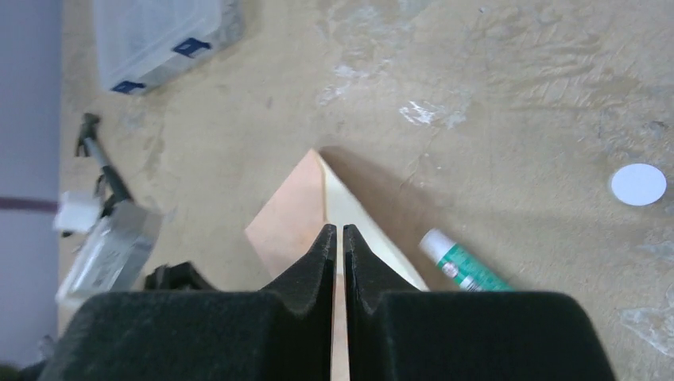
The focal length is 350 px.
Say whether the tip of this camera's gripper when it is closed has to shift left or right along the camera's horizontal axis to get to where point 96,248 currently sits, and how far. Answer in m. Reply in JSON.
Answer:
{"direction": "left", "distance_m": 0.118}

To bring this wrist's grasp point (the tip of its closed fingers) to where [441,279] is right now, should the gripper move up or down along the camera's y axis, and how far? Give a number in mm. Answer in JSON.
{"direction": "down", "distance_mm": 29}

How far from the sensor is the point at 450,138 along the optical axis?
223 mm

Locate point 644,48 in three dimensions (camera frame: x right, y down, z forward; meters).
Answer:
(0.151, -0.074, 0.170)

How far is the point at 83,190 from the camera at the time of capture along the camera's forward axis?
0.52m

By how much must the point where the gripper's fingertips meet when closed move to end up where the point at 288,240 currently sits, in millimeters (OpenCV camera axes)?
(-45, 12, 147)

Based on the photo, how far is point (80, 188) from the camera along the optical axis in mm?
522

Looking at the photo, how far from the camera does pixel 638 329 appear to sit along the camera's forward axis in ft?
0.57

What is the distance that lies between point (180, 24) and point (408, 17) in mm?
204

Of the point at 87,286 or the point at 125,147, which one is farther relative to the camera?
the point at 125,147

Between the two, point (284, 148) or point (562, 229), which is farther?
point (284, 148)

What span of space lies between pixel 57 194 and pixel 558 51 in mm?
731

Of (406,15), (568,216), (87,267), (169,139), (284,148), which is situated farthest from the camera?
(169,139)

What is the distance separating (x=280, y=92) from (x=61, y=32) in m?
0.50

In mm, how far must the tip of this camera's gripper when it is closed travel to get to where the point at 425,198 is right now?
105

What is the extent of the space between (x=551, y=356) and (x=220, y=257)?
352mm

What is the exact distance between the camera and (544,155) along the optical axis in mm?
195

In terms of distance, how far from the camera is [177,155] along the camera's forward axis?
38.4cm

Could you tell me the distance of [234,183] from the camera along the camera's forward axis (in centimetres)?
33.4

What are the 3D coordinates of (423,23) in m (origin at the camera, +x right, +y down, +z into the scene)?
(0.054, -0.116, 0.231)

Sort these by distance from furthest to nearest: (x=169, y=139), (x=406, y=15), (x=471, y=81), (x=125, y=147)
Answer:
(x=125, y=147)
(x=169, y=139)
(x=406, y=15)
(x=471, y=81)

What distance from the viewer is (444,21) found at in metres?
0.22

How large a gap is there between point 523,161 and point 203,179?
29.7 centimetres

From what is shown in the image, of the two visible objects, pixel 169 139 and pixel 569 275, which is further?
pixel 169 139

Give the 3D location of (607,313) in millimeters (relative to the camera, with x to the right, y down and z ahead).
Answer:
(140, 62, 180)

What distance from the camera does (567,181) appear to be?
189 mm

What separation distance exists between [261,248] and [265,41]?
186mm
